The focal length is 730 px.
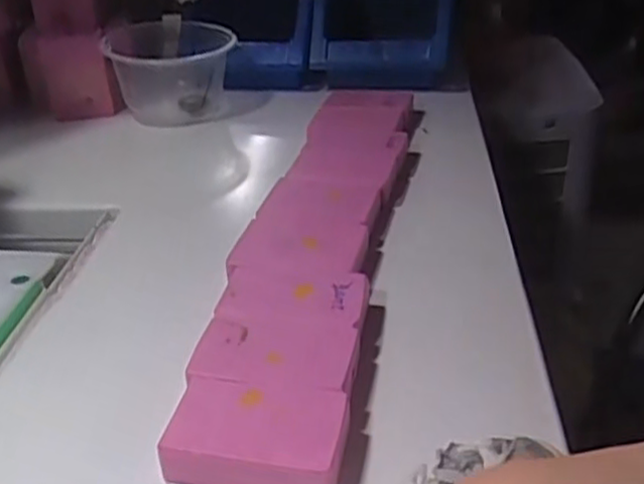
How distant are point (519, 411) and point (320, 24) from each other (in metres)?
0.383

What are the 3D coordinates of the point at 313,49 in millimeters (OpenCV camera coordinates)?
(-8, -172, 660)

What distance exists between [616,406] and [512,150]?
33.7 cm

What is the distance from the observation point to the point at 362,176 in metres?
0.473

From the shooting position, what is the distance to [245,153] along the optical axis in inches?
23.90

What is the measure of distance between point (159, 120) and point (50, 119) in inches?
4.11

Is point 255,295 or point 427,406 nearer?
point 255,295

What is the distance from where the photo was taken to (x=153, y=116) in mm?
636

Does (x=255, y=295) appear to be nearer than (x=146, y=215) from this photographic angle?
Yes

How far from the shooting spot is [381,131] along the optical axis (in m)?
0.538

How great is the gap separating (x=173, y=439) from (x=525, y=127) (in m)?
0.597

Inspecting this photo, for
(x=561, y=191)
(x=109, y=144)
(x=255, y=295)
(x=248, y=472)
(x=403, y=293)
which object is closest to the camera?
(x=248, y=472)

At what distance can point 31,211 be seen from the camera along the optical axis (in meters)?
0.501

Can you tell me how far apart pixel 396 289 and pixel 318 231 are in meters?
0.162

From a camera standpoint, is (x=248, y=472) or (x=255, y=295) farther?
(x=255, y=295)

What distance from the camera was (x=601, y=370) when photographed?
855 mm

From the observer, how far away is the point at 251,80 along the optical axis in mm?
688

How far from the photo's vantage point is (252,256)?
39.1 centimetres

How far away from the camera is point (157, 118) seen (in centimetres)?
63.8

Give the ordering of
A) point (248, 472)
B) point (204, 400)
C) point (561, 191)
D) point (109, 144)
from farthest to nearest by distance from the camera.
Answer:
1. point (561, 191)
2. point (109, 144)
3. point (204, 400)
4. point (248, 472)

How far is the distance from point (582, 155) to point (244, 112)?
0.400 meters

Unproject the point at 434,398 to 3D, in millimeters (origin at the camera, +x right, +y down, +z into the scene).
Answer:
(94, 131, 609)

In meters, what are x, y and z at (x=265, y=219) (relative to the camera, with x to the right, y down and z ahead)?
(-0.033, -0.013, 0.428)
